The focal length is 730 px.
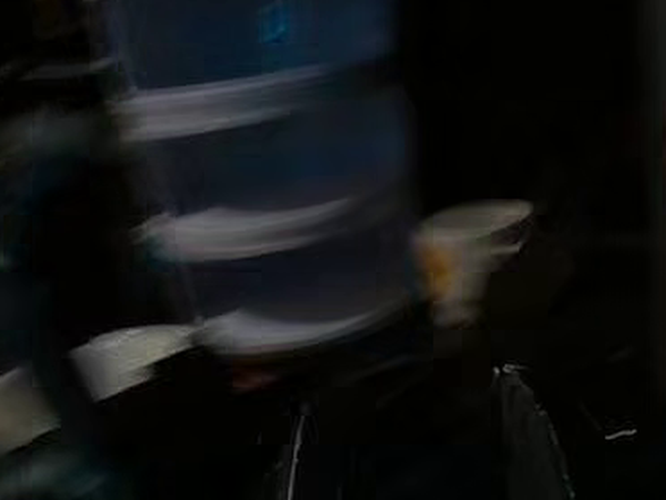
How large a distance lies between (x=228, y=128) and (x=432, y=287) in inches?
7.98

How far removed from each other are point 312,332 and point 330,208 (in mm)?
102

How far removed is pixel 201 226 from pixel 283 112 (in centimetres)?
11.1

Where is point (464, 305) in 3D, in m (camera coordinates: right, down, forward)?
(0.103, 0.043, 0.555)

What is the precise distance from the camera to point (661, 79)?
0.344 m

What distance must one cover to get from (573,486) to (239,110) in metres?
0.476

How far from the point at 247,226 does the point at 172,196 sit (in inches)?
2.68

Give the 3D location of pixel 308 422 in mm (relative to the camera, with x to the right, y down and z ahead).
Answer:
(-3, 21, 87)

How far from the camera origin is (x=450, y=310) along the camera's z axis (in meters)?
0.568

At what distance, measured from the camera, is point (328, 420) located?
8.8cm

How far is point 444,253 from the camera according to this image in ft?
1.821

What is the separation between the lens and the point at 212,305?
1.938 feet

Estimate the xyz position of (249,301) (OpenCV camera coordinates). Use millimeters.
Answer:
(-67, 42, 579)

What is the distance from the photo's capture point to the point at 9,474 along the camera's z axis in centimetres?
20.1

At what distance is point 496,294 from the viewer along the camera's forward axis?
545 mm

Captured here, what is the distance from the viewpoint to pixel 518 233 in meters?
0.560

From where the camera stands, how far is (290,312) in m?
0.578
